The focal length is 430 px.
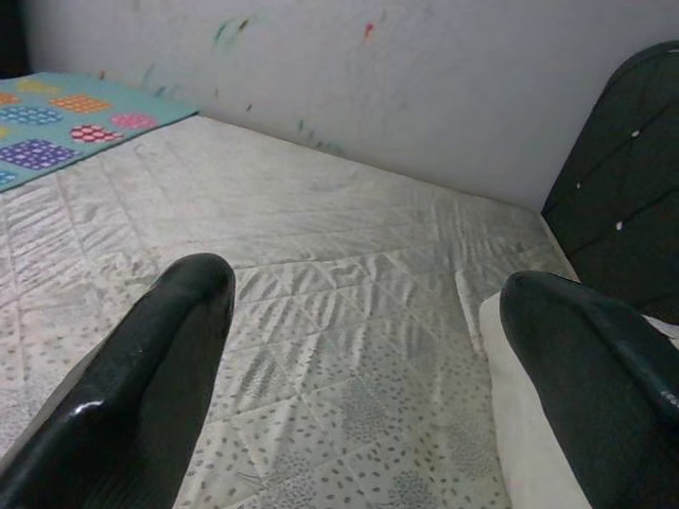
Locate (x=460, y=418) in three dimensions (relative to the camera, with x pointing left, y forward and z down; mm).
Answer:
(-164, 601, 231)

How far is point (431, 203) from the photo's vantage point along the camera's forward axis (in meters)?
1.23

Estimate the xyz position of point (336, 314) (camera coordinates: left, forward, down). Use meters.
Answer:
(0.011, 0.722, 0.103)

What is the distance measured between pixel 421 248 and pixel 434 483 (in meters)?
0.56

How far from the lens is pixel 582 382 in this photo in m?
0.07

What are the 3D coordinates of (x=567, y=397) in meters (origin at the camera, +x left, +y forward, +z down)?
(-0.040, 0.077, 0.026)

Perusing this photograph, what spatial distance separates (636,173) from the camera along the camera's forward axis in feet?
3.06

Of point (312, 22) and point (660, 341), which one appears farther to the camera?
point (312, 22)

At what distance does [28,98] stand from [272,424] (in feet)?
3.90

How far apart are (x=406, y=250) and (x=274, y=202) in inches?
12.94

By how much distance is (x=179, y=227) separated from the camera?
32.64 inches

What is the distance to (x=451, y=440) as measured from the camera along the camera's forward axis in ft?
1.86

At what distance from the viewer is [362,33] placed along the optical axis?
1.24 m

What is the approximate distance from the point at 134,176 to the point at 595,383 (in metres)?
1.04

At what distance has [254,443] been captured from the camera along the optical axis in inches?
19.32

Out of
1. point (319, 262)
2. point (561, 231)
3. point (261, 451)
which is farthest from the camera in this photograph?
point (561, 231)

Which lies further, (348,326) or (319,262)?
(319,262)

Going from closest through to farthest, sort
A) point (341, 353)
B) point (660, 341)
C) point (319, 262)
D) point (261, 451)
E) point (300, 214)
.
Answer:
point (660, 341) → point (261, 451) → point (341, 353) → point (319, 262) → point (300, 214)

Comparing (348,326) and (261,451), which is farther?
(348,326)

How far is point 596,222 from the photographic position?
1031mm

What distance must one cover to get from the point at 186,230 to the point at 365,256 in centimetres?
35.9

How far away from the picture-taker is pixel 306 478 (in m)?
0.47
